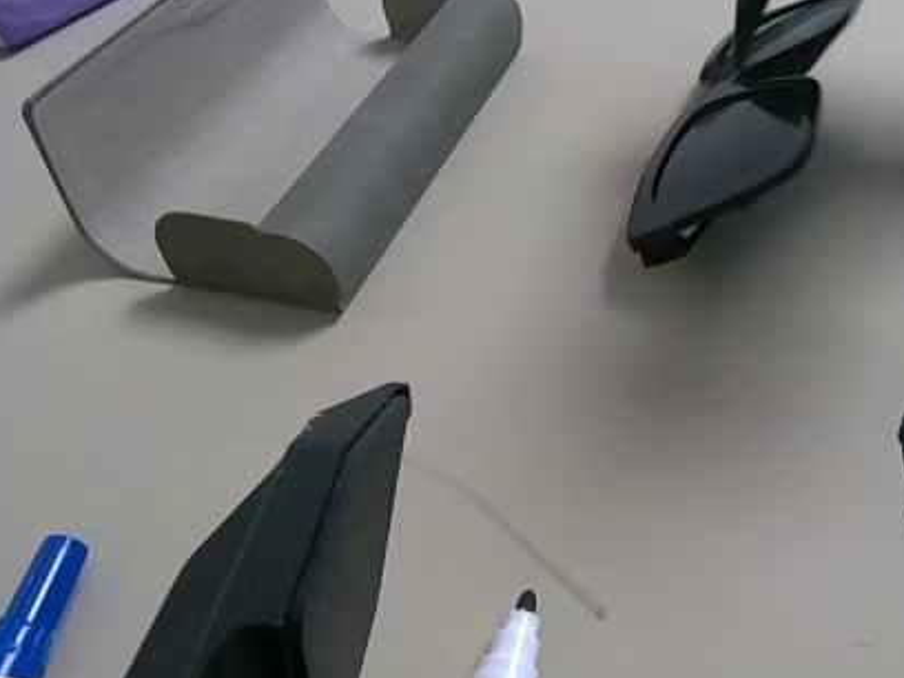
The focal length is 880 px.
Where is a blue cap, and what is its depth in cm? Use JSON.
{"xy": [16, 648], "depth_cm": 17.9}
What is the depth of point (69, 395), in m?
0.240
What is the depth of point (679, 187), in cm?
25.0
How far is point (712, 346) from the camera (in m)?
0.243
